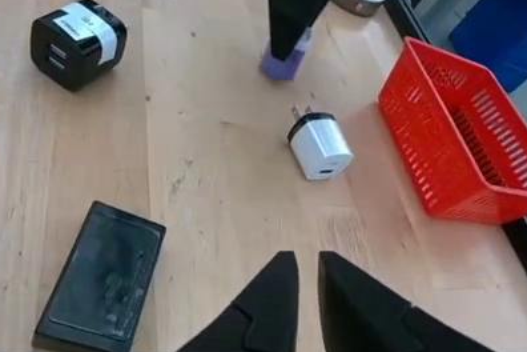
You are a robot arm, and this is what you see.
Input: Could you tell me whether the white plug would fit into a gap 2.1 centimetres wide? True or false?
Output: false
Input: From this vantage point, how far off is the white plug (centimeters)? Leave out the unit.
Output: 27.1
